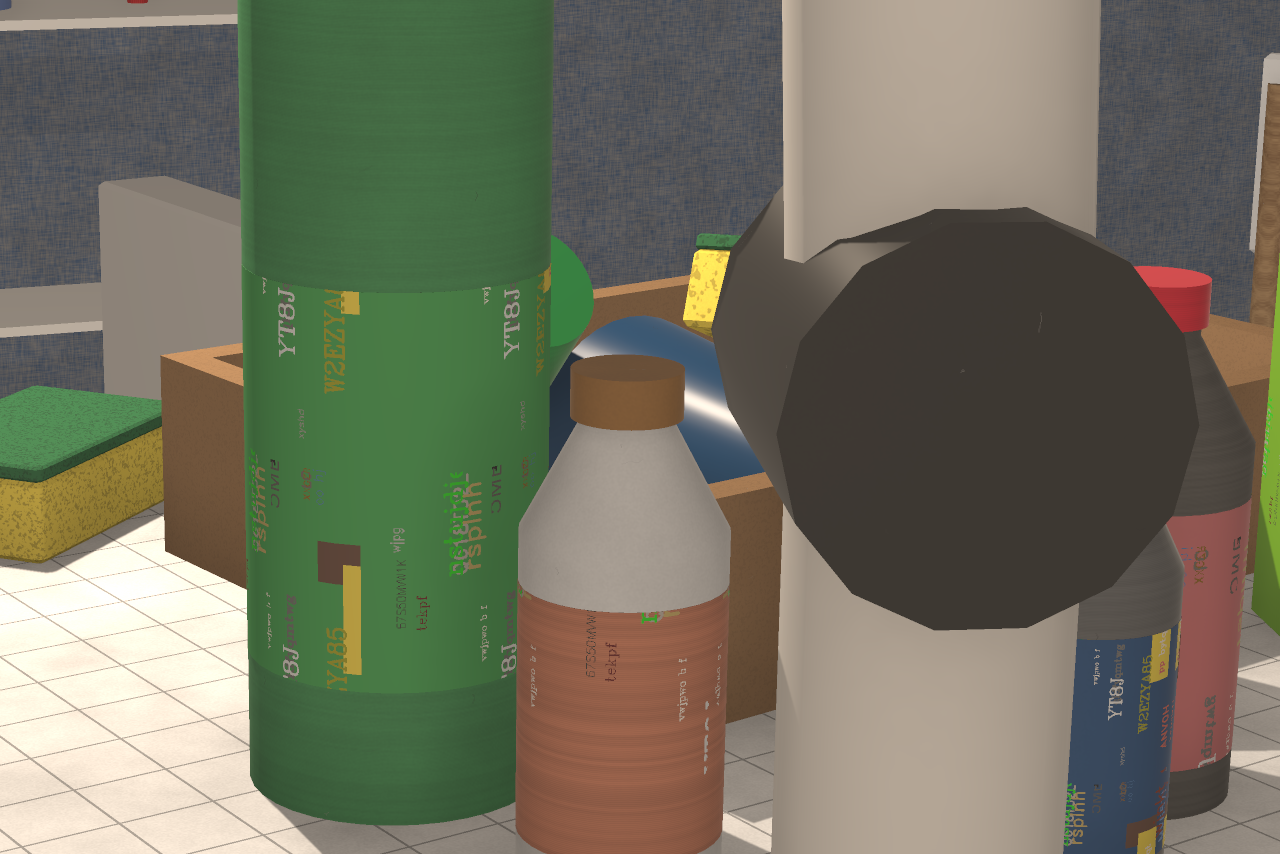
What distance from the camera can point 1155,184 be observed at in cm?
378.9

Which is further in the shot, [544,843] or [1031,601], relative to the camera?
[544,843]

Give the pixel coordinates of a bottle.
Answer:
(622,628)

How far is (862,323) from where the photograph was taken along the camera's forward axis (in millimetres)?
546

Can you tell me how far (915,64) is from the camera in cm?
55.0

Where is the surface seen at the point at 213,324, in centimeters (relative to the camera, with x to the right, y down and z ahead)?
(-34.9, -8.4, 228.9)

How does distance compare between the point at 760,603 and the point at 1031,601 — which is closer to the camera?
the point at 1031,601

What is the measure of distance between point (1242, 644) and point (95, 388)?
8.000ft

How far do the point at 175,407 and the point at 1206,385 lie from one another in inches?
15.75

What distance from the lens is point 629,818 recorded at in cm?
73.2

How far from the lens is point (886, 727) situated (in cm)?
58.8

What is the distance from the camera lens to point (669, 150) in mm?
3478

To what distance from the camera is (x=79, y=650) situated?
93.4cm

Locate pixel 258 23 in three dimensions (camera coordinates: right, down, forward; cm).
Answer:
(-10.3, -10.9, 75.5)

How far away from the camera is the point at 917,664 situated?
1.910 ft

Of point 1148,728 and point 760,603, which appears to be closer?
point 1148,728

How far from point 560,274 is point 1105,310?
1.445 ft

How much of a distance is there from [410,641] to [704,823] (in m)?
0.101
